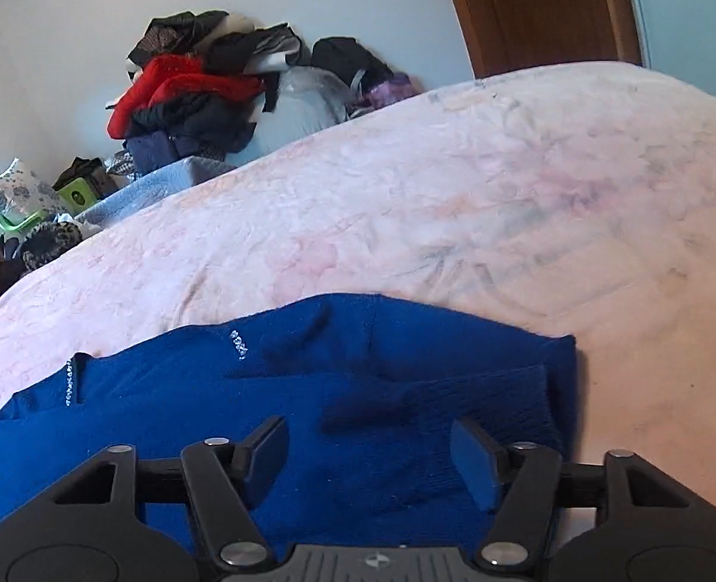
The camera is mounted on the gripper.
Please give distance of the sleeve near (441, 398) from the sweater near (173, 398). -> 15.0 cm
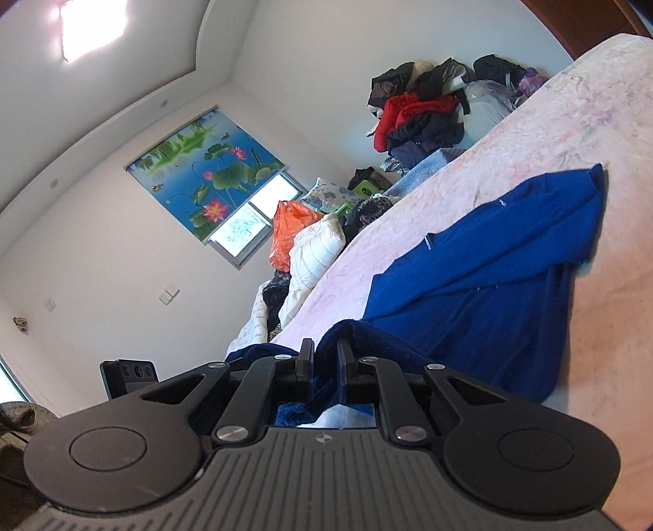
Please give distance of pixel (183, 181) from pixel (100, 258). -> 106.0 cm
